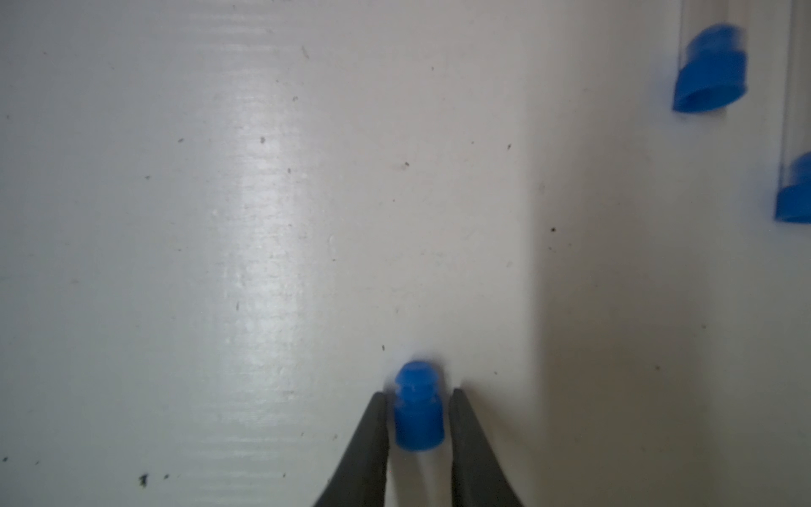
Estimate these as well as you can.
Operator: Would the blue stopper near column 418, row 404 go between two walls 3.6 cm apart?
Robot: yes
